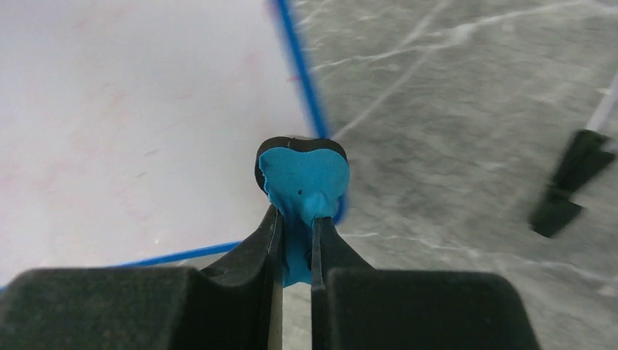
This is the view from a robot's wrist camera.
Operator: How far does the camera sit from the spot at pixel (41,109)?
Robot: The depth is 13.1 cm.
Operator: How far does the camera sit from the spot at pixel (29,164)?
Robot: The depth is 14.6 cm.
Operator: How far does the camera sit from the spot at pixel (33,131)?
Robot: The depth is 13.6 cm.
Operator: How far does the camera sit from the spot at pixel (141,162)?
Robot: The depth is 14.4 cm.
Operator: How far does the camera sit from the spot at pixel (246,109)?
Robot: The depth is 12.8 cm.
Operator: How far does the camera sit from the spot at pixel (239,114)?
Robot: The depth is 13.0 cm.
